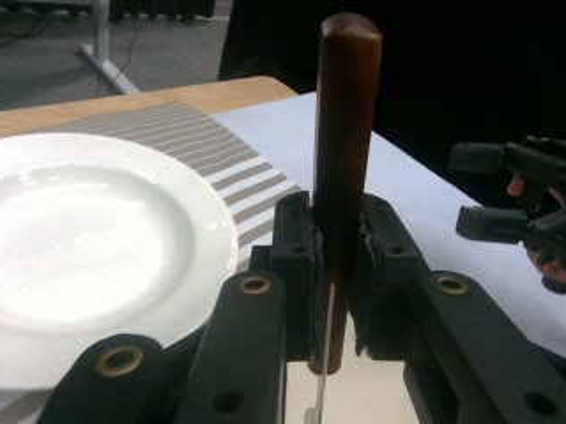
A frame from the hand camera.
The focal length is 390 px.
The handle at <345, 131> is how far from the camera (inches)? approx. 3.2 inches
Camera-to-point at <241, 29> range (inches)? approx. 57.5 inches
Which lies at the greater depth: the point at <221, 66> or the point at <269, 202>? the point at <221, 66>
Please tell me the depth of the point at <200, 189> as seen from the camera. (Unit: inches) approx. 12.7 inches
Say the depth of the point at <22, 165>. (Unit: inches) approx. 11.4 inches
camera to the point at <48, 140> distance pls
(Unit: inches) approx. 12.2 inches
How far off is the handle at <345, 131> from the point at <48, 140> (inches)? approx. 12.0 inches
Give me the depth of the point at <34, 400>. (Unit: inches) approx. 8.2 inches
